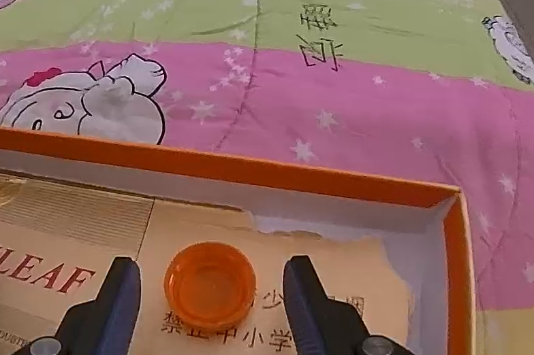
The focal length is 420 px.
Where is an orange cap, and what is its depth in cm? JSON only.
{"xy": [210, 285], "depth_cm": 14.2}
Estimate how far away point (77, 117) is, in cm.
19.7
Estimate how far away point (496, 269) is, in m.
0.14
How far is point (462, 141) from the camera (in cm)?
18.0
